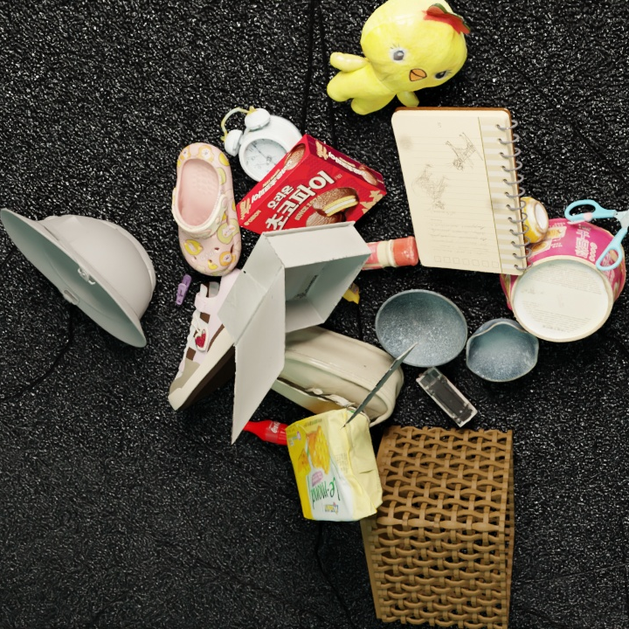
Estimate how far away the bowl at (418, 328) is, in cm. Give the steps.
Edge pixels: (374, 328), (467, 328)
Actual size ≈ 13.9 cm
Size in pixels = 467 - 374 = 93 px
Focal length ≈ 800 px
Distance = focal length * actual size / size in pixels = 800 * 13.9 / 93 = 119.6 cm
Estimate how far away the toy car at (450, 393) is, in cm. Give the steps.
Edge pixels: (423, 372), (470, 420)
Actual size ≈ 10.8 cm
Size in pixels = sqrt((470 - 423)^2 + (420 - 372)^2) = 67 px
Distance = focal length * actual size / size in pixels = 800 * 10.8 / 67 = 129.0 cm
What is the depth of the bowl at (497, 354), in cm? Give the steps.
Edge pixels: (465, 348), (538, 348)
Actual size ≈ 11.0 cm
Size in pixels = 538 - 465 = 73 px
Distance = focal length * actual size / size in pixels = 800 * 11.0 / 73 = 120.5 cm
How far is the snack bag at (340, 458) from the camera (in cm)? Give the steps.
Edge pixels: (325, 412), (346, 521)
Actual size ≈ 17.0 cm
Size in pixels = sqrt((346 - 325)^2 + (521 - 412)^2) = 111 px
Distance = focal length * actual size / size in pixels = 800 * 17.0 / 111 = 122.5 cm
